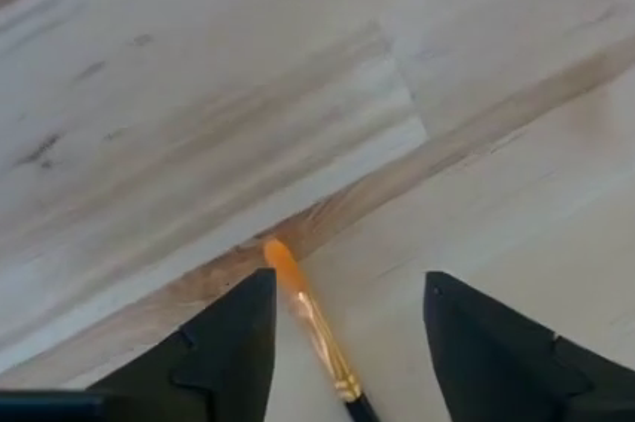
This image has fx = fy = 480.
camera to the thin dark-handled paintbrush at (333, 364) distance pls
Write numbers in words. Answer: fifteen centimetres
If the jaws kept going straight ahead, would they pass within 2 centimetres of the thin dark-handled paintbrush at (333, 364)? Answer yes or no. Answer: no
